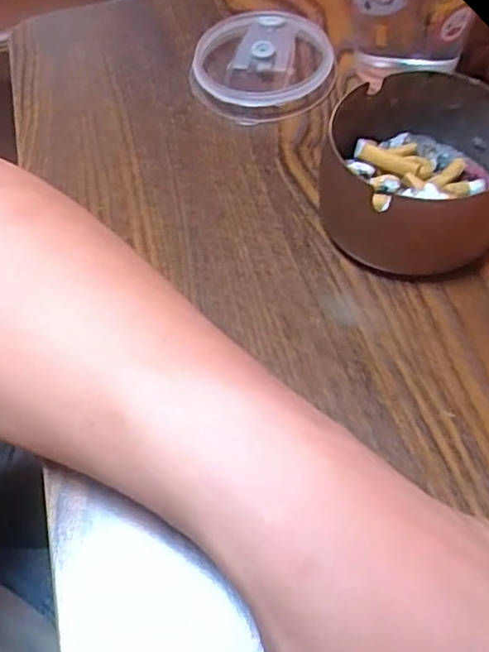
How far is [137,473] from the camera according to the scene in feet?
0.608

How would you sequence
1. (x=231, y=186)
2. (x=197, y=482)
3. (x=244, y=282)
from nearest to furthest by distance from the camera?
(x=197, y=482), (x=244, y=282), (x=231, y=186)

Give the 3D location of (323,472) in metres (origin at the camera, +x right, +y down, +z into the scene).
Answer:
(0.021, 0.040, 0.170)

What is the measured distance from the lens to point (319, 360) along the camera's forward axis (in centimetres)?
26.9

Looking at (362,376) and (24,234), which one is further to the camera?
(362,376)

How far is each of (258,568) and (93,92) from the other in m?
0.323

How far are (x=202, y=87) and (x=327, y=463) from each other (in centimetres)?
27.2

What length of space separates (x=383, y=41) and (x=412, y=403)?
0.668 ft

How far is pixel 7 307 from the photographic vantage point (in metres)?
0.208

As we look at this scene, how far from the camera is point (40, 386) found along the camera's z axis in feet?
0.658

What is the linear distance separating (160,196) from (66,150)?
7.4 centimetres

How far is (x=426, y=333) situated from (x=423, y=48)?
0.172 metres

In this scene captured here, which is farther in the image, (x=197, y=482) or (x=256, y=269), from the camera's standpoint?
(x=256, y=269)

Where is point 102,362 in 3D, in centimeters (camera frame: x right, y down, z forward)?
(-4.3, 1.1, 19.2)

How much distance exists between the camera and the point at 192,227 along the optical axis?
0.316 m

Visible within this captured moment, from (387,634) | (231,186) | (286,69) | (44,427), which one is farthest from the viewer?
(286,69)

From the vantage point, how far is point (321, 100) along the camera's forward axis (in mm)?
355

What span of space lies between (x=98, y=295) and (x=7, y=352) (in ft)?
0.113

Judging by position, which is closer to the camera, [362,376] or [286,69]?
[362,376]

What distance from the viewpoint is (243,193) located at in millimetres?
325

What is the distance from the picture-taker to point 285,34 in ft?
1.257

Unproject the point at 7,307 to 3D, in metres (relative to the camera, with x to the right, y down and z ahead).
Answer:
(-0.078, -0.006, 0.208)

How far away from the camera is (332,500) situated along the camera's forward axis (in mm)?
164
